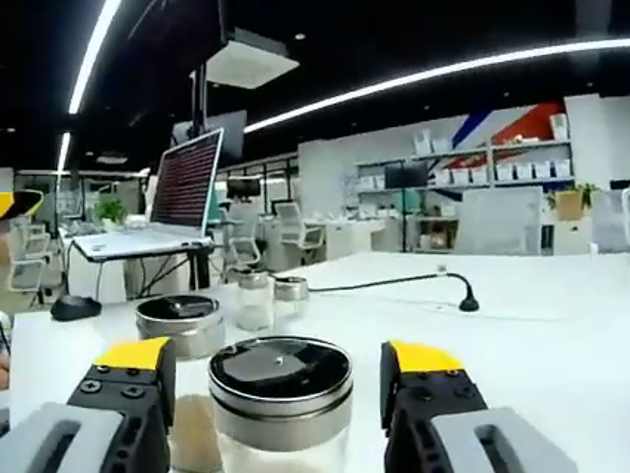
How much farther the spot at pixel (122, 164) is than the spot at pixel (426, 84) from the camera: 0.70 metres.
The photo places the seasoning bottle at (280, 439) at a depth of 0.09 metres.
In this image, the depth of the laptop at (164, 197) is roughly 0.77 metres.
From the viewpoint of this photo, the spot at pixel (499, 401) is 0.22 metres away.
